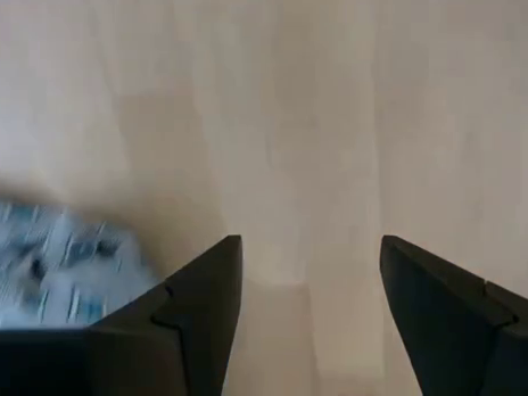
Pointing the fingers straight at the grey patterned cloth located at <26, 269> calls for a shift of 13.8 centimetres to the left and 4.6 centimetres down.
